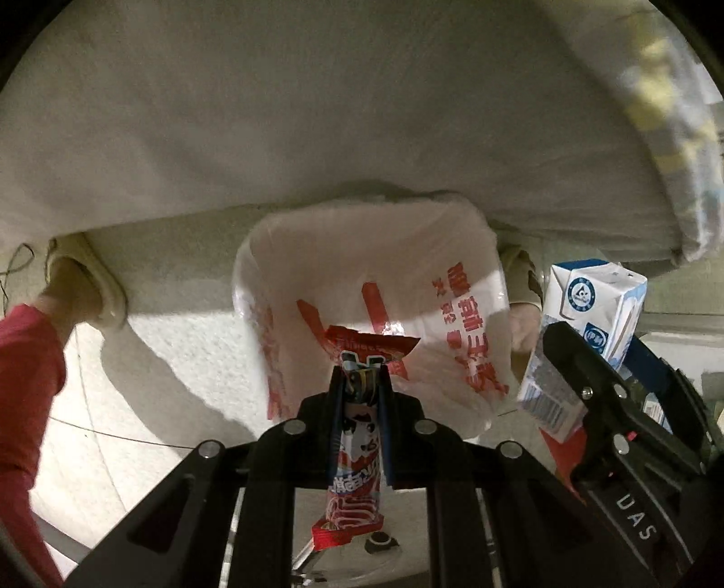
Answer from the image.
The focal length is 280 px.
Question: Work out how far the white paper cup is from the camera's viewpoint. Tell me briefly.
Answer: I don't see the white paper cup anywhere in the frame.

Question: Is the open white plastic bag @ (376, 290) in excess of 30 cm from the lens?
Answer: Yes.

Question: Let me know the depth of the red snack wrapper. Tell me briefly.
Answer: Estimated at 10.3 cm.

